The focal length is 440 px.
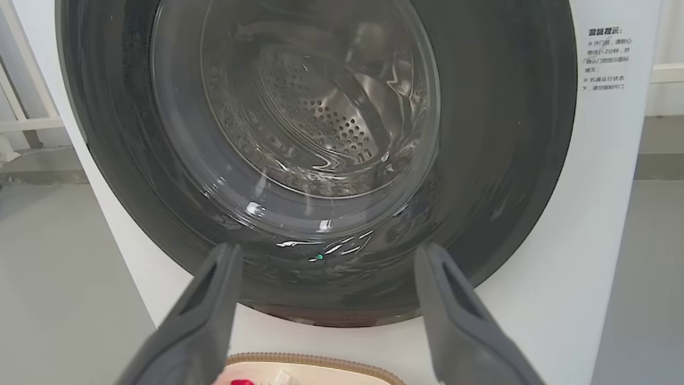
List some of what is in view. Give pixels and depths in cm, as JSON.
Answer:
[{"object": "door", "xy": [512, 42], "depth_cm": 29.2}]

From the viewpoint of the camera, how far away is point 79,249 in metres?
1.114

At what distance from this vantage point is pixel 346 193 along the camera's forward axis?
1.527 ft

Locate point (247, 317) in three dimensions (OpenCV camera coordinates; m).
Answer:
(-0.121, 0.158, 0.552)

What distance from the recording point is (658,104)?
1.090m

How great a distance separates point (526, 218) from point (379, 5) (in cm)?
20.2

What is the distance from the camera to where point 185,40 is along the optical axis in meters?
0.415

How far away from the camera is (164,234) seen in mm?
485

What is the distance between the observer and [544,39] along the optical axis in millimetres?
282

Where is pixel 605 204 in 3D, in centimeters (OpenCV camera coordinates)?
(21.3, 0.9, 36.9)

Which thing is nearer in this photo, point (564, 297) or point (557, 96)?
point (557, 96)

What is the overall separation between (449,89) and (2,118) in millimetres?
1815

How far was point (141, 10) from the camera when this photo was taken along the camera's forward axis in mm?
387

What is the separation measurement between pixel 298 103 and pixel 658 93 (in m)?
1.028

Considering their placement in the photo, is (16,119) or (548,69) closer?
(548,69)

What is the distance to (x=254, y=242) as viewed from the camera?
47.0 cm

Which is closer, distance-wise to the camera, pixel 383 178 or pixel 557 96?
pixel 557 96

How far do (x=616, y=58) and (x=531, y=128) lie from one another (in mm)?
81
